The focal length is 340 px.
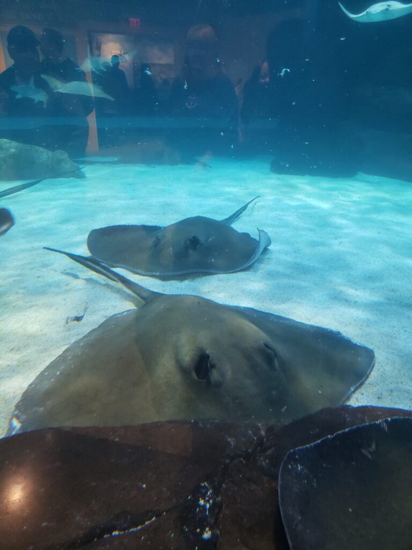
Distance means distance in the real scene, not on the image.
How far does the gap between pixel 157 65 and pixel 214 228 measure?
1379 cm

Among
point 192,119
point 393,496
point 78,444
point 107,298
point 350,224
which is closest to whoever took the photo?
point 393,496

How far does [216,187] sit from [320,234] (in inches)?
202

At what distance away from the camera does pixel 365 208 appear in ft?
28.5

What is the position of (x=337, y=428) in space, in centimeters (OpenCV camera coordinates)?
(55, 65, 143)

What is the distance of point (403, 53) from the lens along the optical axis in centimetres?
1289

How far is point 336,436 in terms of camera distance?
129cm

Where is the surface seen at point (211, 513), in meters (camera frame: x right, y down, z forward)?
(0.02, 0.81, 1.16)

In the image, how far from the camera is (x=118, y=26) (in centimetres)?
1554

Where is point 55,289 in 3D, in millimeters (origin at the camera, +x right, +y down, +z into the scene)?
(-1969, 186, 4434)

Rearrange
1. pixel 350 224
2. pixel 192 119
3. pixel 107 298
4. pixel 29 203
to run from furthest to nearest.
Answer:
1. pixel 192 119
2. pixel 29 203
3. pixel 350 224
4. pixel 107 298

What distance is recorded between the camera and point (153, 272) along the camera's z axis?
4.46 m

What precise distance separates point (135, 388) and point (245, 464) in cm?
90

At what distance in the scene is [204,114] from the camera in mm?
16641

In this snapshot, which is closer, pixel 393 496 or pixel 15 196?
pixel 393 496

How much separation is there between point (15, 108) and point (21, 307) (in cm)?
1340

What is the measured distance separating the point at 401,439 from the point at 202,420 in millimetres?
810

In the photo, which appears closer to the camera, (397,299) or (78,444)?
(78,444)

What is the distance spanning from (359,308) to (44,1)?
18362 mm

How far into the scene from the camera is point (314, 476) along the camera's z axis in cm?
118

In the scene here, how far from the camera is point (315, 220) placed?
24.5 ft

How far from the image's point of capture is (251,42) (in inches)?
664

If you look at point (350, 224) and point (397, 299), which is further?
point (350, 224)
